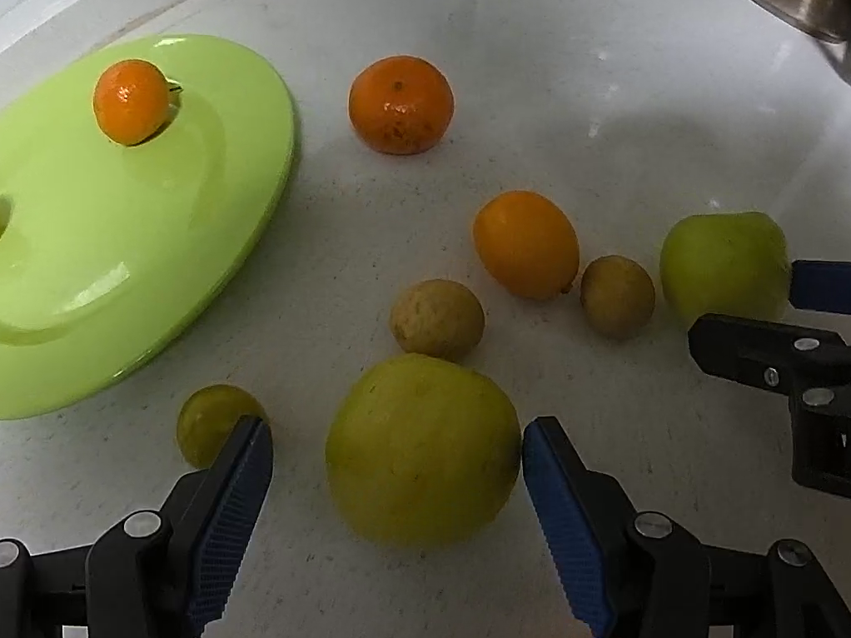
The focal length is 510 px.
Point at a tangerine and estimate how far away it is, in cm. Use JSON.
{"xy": [400, 105], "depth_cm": 18.6}
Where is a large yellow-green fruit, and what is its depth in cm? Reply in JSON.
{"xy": [422, 450], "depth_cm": 11.0}
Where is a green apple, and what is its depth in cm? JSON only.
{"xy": [725, 269], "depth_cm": 13.5}
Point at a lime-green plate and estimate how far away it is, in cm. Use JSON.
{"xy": [70, 305], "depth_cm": 17.7}
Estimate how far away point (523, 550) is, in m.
0.136
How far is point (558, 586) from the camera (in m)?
0.129
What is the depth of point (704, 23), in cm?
28.2
